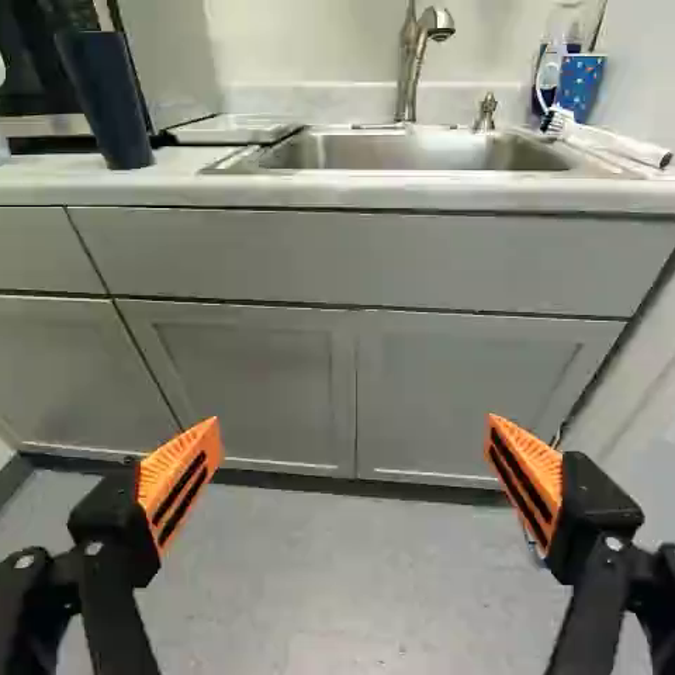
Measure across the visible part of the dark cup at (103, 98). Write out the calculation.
Physical span ~ 7.4 cm
Opposite edges: (82, 106), (135, 88)
Span in pixels = sqrt((135 - 82)**2 + (106 - 88)**2) = 56 px
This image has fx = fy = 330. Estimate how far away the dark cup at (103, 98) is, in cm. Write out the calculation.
Distance from the camera = focal length * physical span / span in pixels = 330 * 7.4 / 56 = 43.6 cm
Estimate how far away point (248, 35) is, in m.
0.775
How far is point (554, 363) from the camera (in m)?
0.549
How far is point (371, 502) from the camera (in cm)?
83.6
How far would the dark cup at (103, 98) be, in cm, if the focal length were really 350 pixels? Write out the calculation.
Distance from the camera = focal length * physical span / span in pixels = 350 * 7.4 / 56 = 46.2 cm
